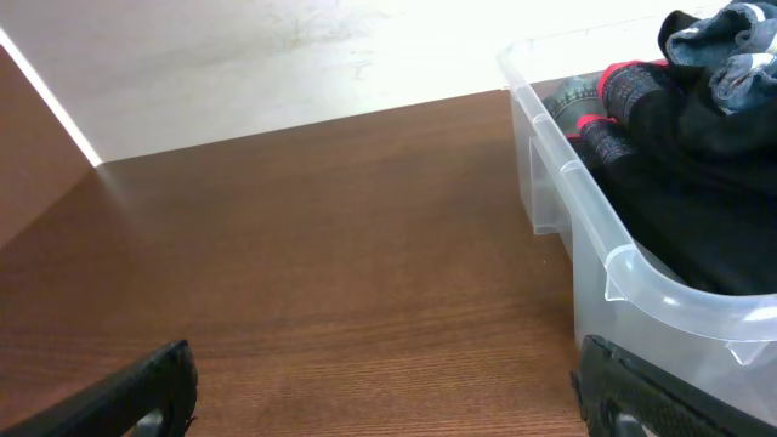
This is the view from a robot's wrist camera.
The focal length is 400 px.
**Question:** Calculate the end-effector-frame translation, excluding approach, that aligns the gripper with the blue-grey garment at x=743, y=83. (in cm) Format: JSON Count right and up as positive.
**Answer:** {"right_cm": 17.0, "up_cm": 4.9}

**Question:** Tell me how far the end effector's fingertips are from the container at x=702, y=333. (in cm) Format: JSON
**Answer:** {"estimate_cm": 9.4}

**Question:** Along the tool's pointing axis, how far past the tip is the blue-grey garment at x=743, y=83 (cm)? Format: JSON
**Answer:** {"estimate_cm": 12.7}

